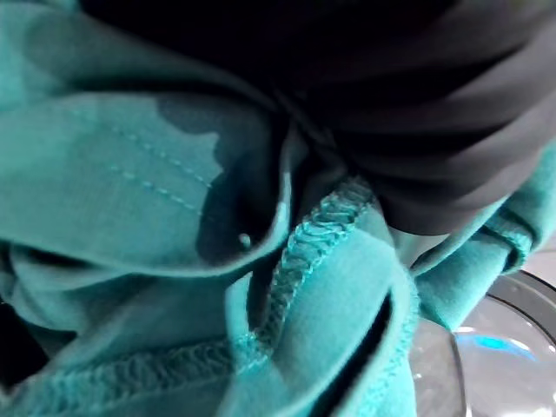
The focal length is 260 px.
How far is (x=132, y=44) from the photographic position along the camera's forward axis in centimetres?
6.3

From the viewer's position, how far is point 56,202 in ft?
0.197

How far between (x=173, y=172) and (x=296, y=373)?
0.187 ft

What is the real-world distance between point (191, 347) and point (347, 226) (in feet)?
0.158

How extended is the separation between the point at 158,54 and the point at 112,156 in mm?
28

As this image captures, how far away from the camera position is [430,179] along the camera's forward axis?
0.067 meters

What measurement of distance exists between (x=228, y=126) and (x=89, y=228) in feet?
0.134

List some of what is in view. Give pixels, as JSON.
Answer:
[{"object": "teal cloth", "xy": [175, 217]}]

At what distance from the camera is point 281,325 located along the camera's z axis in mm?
63

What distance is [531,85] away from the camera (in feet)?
0.170

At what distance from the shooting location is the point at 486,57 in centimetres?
4.8

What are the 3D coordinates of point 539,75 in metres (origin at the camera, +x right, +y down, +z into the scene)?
(0.050, -0.028, 0.050)

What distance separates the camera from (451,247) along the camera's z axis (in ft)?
0.283

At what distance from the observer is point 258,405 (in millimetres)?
60

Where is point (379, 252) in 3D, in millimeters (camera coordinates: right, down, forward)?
(24, 9, 68)
